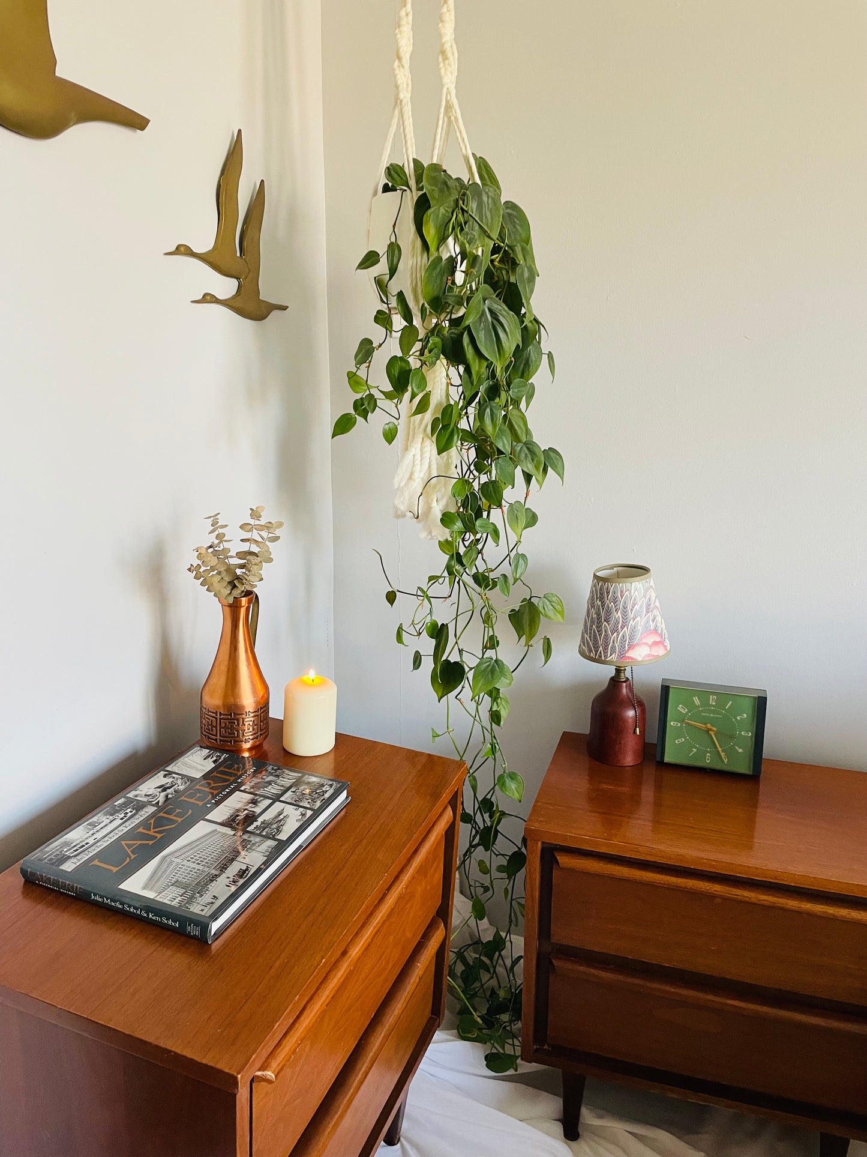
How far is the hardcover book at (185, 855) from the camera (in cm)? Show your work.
Edges: (21, 872), (345, 783)
Actual size ≈ 38.8 cm
Apparent size = √((345 − 21)² + (872 − 783)²) = 336 px
Focal length ≈ 780 px
Depth = focal length × actual size / apparent size = 780 × 38.8 / 336 = 90.1 cm
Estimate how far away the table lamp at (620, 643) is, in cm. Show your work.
Edges: (624, 563), (624, 765)
Actual size ≈ 34.9 cm
Apparent size = 765 − 563 = 202 px
Depth = focal length × actual size / apparent size = 780 × 34.9 / 202 = 134.8 cm
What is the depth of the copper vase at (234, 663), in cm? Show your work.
Edges: (238, 597), (238, 753)
Actual size ≈ 22.6 cm
Apparent size = 753 − 597 = 156 px
Depth = focal length × actual size / apparent size = 780 × 22.6 / 156 = 113.0 cm
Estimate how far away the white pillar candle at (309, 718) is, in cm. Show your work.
Edges: (311, 670), (308, 756)
Actual size ≈ 12.7 cm
Apparent size = √((311 − 308)² + (756 − 670)²) = 86 px
Depth = focal length × actual size / apparent size = 780 × 12.7 / 86 = 115.2 cm
